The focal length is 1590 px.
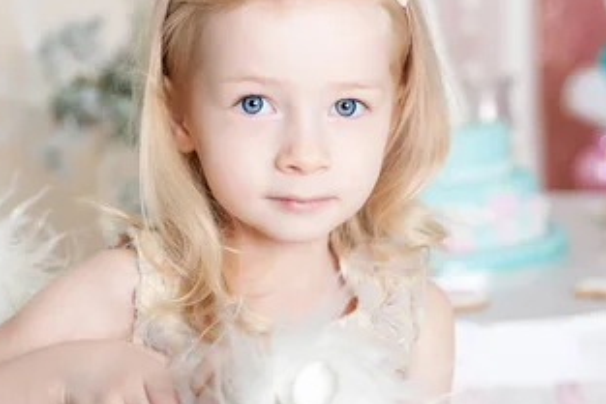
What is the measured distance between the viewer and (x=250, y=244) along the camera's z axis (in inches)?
60.6

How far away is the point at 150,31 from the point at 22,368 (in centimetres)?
35

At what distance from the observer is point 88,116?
2.96 meters

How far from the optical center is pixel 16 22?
3.09m

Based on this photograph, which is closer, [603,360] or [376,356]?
[376,356]

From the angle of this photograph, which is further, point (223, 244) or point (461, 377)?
point (461, 377)

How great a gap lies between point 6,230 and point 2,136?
157 centimetres

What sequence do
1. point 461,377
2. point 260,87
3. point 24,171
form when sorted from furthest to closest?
1. point 24,171
2. point 461,377
3. point 260,87

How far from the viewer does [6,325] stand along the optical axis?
55.1 inches

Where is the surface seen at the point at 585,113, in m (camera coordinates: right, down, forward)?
(0.66, -0.21, 3.67)

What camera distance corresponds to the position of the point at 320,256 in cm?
159

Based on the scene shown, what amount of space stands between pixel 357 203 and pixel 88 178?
5.82 feet

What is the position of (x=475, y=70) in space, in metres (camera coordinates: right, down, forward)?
(0.43, -0.33, 3.98)

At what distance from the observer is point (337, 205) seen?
1445 mm

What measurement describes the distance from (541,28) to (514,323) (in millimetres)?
2520

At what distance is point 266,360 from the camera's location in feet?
3.73

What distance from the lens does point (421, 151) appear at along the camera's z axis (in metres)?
1.58

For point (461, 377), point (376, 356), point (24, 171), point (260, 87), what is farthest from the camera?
point (24, 171)

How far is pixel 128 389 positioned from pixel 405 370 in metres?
0.40

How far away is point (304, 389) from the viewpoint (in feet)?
3.69

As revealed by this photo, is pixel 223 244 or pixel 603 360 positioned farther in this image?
pixel 603 360

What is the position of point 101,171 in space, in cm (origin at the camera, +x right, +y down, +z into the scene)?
(-39, -6, 309)

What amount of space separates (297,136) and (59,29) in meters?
1.77
